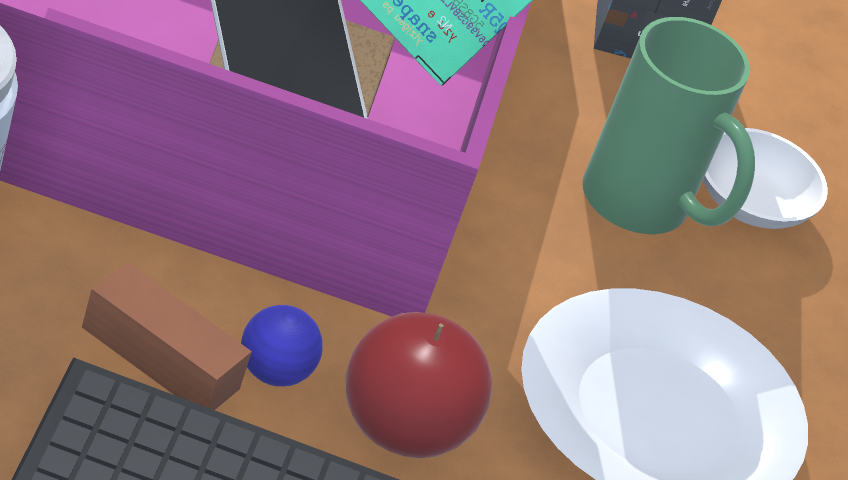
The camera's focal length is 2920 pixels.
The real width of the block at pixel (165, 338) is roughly 0.04 m.
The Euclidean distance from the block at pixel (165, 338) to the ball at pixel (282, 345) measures 0.06 m.
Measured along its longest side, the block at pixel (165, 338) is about 0.09 m.
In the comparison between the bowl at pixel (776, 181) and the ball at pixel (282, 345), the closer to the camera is the ball.
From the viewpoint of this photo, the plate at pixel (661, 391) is 1.60 m away.
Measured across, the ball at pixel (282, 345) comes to 0.04 m.
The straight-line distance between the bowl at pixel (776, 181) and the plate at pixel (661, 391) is 0.21 m.
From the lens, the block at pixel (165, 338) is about 1.50 m away.
